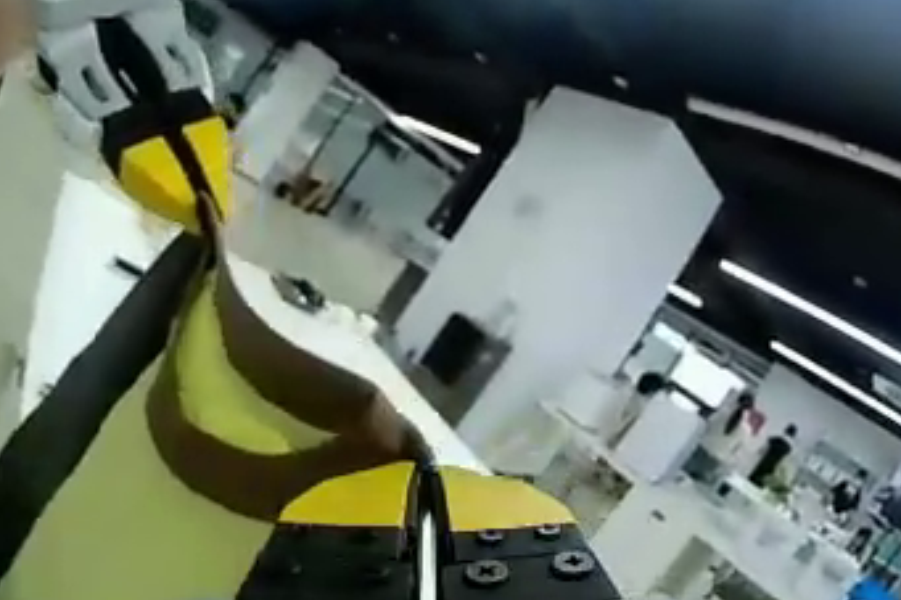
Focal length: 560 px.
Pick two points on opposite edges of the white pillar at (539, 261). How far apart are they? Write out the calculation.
Real size ~ 140.2 cm
Endpoints: (469, 216), (642, 327)
Apparent size = sqrt((642 - 469)**2 + (327 - 216)**2) = 206 px
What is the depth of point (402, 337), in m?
3.67
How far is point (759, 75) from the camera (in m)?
2.41
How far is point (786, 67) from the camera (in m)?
2.21
